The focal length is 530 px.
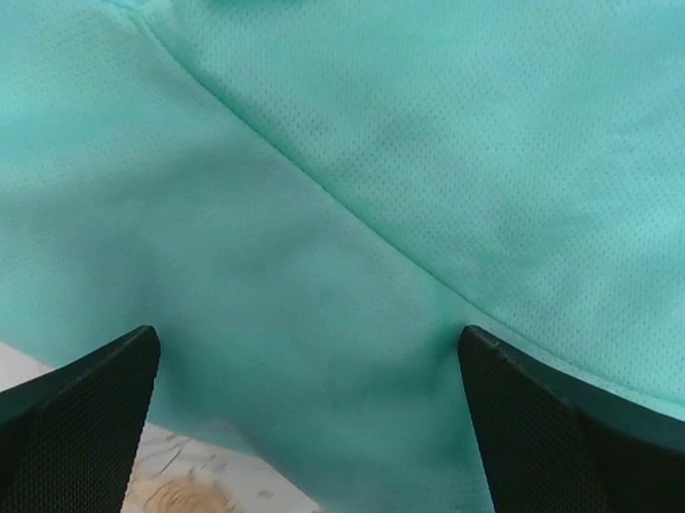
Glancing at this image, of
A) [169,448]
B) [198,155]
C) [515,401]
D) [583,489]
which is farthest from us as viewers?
[169,448]

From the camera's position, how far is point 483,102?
133mm

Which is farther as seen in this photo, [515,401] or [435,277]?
[435,277]

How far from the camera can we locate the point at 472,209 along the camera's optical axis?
139 mm

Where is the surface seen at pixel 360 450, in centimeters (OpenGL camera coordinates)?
(0.5, -6.0, -16.1)

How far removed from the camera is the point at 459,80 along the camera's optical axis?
13.2cm

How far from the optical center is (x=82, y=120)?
133 millimetres

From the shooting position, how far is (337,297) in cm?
14.6

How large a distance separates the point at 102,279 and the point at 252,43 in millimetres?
78

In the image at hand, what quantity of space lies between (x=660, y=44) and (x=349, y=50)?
7.4 centimetres

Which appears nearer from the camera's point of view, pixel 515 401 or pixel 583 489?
pixel 583 489

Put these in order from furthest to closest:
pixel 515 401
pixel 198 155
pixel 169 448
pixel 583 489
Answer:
pixel 169 448 > pixel 198 155 > pixel 515 401 > pixel 583 489

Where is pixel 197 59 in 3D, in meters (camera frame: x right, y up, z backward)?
(-0.035, 0.048, -0.127)

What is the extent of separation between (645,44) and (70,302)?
6.56 inches

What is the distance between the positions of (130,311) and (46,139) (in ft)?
0.172

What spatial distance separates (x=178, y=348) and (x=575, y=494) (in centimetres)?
11.1

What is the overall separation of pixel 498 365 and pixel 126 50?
0.384 feet

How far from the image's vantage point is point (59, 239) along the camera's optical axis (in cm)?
14.3

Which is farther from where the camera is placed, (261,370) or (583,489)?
(261,370)

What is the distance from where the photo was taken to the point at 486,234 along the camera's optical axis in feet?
0.462

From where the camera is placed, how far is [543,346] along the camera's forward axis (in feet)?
0.487

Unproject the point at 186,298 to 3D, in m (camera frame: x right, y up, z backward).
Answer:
(-0.045, -0.012, -0.148)

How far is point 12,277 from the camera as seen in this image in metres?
0.147
